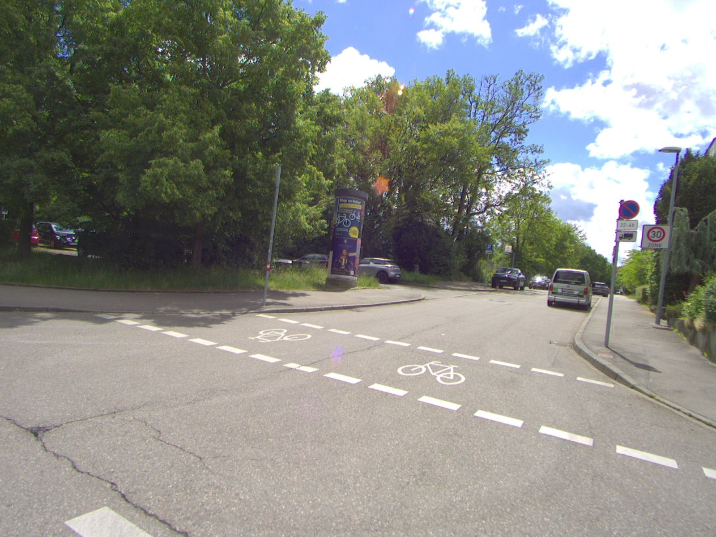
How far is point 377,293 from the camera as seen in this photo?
62.2 feet

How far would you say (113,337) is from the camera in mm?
7194

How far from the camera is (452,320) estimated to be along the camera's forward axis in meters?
13.4

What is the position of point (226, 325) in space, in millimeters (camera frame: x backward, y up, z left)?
(-9180, -1160, 2776)

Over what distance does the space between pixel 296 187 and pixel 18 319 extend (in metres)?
7.74

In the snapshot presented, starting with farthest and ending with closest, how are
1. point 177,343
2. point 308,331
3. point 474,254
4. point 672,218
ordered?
point 474,254 → point 672,218 → point 308,331 → point 177,343

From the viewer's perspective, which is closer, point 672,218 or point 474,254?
point 672,218

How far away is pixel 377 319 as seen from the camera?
39.3ft

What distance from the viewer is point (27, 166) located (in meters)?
12.2

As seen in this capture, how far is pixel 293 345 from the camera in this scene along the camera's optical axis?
797 centimetres

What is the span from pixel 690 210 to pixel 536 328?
38.5ft

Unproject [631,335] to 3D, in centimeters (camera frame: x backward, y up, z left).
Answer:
(-1252, -180, -758)

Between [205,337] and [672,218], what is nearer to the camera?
[205,337]

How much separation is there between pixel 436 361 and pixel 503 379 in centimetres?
125

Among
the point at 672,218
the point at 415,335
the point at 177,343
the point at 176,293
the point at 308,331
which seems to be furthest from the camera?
the point at 672,218

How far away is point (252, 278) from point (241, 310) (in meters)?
5.56

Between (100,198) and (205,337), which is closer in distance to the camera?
(205,337)

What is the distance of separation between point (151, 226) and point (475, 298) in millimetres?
15682

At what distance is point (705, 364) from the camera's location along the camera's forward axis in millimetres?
8830

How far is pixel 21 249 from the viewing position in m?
20.3

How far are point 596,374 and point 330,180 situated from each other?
942 centimetres

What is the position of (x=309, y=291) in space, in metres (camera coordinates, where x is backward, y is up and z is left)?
(-16.44, -0.83, 1.81)

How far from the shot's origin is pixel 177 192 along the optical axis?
10.8 m
